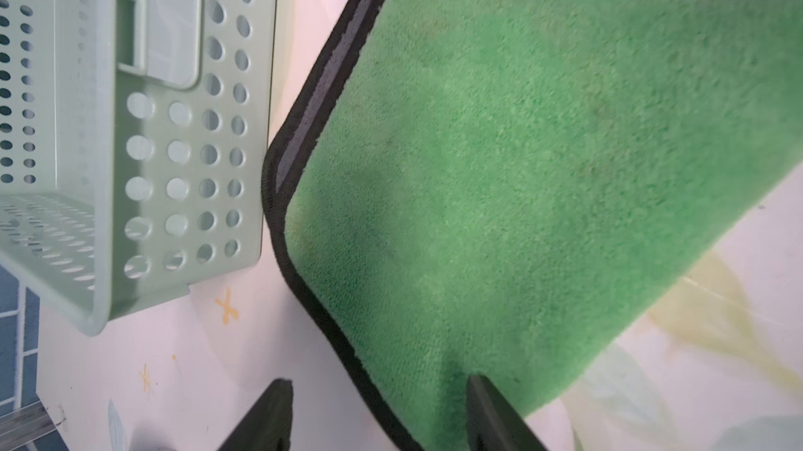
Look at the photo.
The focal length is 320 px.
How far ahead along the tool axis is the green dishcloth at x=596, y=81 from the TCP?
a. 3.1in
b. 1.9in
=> b. 1.9in
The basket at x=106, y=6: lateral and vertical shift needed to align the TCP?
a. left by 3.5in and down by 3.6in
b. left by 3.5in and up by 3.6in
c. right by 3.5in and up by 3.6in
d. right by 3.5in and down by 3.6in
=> b. left by 3.5in and up by 3.6in
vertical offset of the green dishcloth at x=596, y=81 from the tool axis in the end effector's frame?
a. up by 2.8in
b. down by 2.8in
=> a. up by 2.8in
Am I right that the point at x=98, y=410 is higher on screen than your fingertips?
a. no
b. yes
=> a. no
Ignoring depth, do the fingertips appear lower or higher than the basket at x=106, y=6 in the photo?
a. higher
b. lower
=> b. lower
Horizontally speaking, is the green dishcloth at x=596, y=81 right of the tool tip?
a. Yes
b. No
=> a. Yes
